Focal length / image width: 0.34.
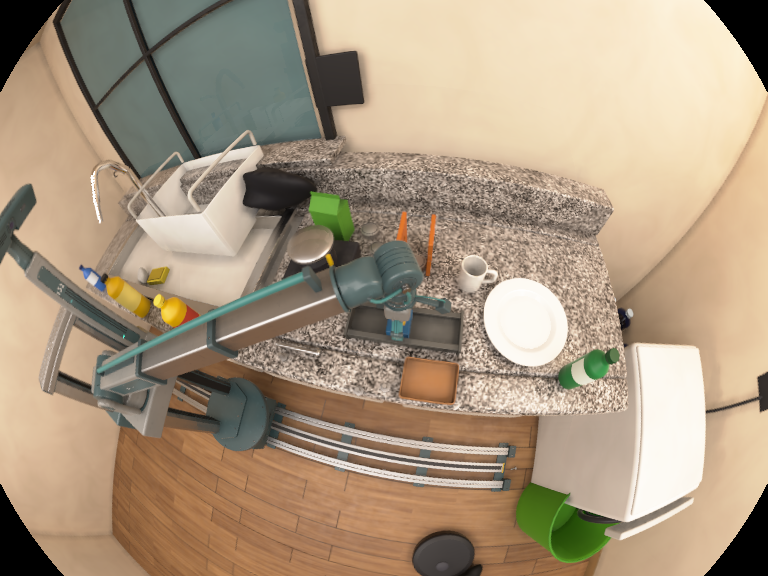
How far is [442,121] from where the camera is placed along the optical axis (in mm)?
760

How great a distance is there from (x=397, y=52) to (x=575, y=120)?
2.082 ft

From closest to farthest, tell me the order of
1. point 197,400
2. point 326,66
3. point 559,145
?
1. point 326,66
2. point 559,145
3. point 197,400

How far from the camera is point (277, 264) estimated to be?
2.862 ft

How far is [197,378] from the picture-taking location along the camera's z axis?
97.4 cm

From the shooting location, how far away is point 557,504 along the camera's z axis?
0.670 meters

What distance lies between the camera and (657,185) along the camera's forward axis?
0.606 m

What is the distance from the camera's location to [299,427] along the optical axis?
133.7 centimetres

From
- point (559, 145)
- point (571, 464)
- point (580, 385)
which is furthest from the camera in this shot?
point (571, 464)

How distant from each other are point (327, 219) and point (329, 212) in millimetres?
32

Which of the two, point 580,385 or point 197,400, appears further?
point 197,400

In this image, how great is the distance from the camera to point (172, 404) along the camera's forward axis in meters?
1.405

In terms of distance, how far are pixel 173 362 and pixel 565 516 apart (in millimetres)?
2012

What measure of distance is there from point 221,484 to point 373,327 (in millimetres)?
1652

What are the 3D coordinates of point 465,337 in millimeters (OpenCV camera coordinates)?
(208, 126, 632)

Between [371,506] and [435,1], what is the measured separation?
2128 millimetres

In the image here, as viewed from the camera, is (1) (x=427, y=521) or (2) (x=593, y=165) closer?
(2) (x=593, y=165)

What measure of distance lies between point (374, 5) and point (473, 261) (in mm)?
830

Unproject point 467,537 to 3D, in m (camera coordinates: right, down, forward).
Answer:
(0.465, 1.389, 0.913)

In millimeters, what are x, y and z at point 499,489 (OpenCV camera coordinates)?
(643, 1122, 1038)

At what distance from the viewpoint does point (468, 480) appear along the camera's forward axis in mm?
1076

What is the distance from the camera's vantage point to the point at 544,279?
693mm

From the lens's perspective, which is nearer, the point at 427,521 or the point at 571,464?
the point at 571,464
